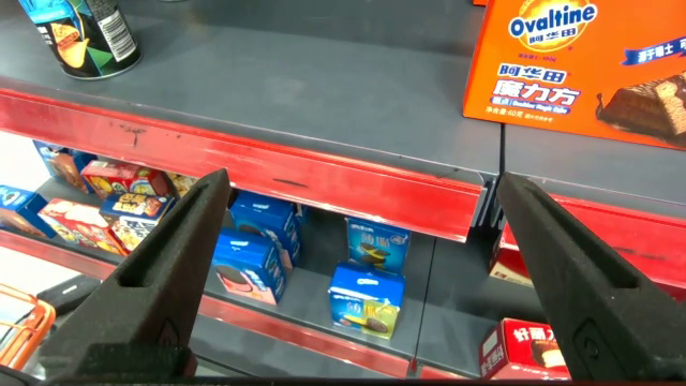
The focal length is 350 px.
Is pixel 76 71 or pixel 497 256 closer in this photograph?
pixel 76 71

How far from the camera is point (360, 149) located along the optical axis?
235 millimetres

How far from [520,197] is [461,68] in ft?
0.723

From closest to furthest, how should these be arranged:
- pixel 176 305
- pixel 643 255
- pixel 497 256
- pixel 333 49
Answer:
1. pixel 176 305
2. pixel 643 255
3. pixel 333 49
4. pixel 497 256

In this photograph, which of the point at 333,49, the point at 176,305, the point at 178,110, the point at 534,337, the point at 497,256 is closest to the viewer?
the point at 176,305

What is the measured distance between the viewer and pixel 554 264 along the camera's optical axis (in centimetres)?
9.0

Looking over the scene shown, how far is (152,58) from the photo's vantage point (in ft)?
1.052

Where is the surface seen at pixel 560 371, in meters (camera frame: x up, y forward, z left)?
(-0.213, 0.417, -0.260)

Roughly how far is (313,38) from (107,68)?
0.586ft

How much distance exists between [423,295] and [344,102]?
0.426 metres

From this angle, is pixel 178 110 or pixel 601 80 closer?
pixel 601 80

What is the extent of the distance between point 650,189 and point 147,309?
0.254 metres

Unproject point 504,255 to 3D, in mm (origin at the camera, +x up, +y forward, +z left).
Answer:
(-103, 571, -265)

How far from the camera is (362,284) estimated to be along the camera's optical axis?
1.549 feet

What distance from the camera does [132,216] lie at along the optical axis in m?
0.532

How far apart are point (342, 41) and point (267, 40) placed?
0.071 m

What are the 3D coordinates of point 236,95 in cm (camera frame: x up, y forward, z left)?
(7.5, 27.8, 8.1)

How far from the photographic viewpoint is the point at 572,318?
83mm

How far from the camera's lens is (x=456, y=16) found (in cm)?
36.5

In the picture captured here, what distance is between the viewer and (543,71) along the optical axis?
21.1cm

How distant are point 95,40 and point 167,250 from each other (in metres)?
0.281

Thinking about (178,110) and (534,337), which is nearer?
(178,110)

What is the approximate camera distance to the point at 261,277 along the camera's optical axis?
51.4 centimetres
